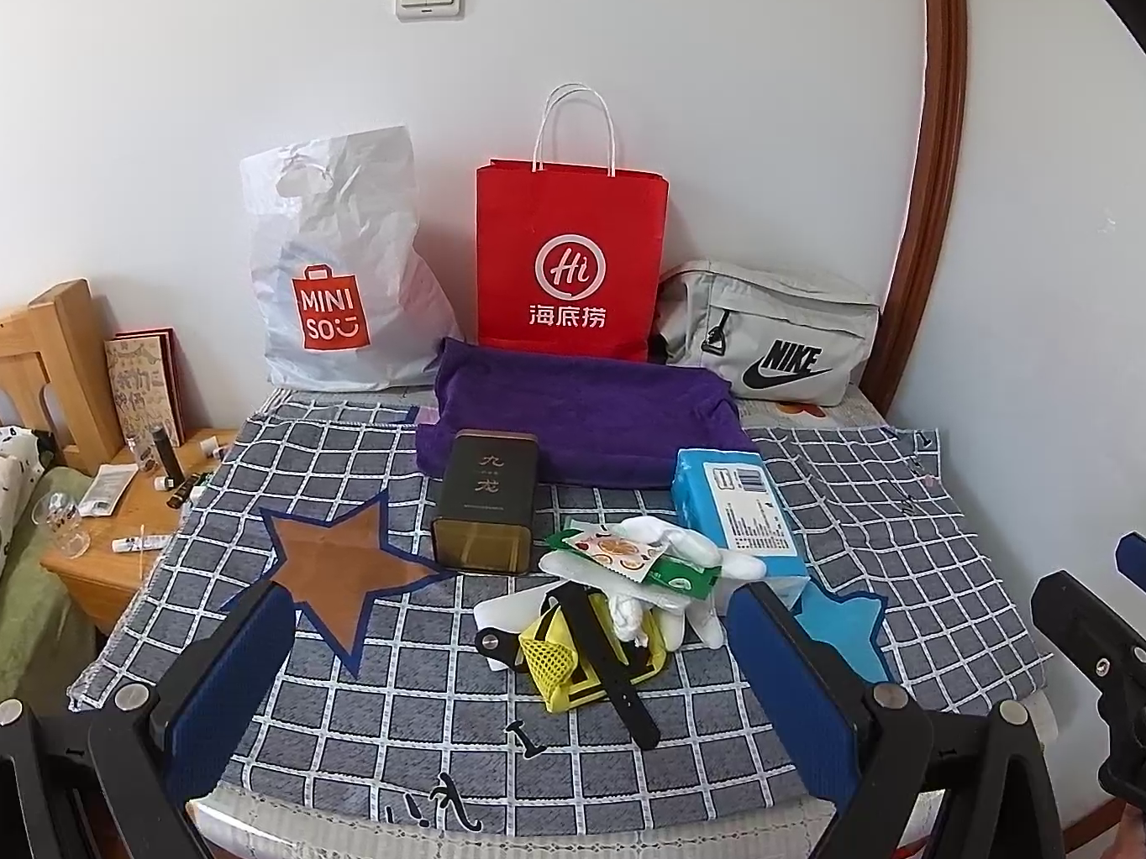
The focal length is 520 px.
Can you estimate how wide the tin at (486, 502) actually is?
7.6 cm.
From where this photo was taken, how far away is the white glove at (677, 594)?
32.0 cm.
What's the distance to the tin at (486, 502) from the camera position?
40.6 cm.
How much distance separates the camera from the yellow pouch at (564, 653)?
31.2 cm.
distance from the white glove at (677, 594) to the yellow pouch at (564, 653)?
8.4 cm.
